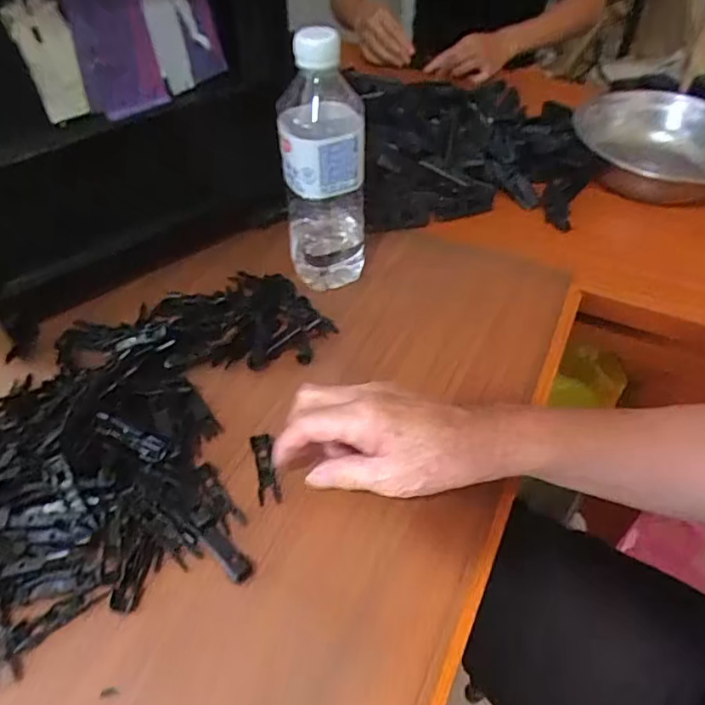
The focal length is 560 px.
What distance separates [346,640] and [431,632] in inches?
1.96

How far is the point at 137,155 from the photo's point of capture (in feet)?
1.563

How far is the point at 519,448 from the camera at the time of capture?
1.064ft

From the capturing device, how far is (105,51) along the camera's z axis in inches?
15.34

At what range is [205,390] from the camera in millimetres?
438

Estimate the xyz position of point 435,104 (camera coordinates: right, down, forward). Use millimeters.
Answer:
(95, -284, 641)

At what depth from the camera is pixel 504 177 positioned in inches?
25.07

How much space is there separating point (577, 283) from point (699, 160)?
0.296 metres

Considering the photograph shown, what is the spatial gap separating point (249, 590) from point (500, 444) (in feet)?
0.572

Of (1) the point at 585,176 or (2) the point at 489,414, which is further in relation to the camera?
(1) the point at 585,176

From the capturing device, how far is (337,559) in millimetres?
354

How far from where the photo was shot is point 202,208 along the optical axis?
55.9 centimetres

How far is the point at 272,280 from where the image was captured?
1.682ft

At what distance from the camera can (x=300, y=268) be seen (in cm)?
52.9

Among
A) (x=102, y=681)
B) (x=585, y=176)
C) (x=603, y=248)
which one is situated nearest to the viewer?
(x=102, y=681)

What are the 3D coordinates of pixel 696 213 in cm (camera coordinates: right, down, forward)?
(38.9, -15.7, 63.4)

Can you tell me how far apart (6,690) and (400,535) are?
0.234 metres

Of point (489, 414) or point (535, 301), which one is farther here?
point (535, 301)

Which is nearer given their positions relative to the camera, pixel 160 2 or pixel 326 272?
pixel 160 2

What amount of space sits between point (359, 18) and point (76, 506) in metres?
0.858

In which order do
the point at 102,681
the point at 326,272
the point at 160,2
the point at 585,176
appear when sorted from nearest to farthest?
the point at 102,681 < the point at 160,2 < the point at 326,272 < the point at 585,176

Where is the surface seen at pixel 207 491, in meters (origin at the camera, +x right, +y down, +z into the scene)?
(-0.098, 0.094, 0.379)

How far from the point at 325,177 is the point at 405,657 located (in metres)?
0.335
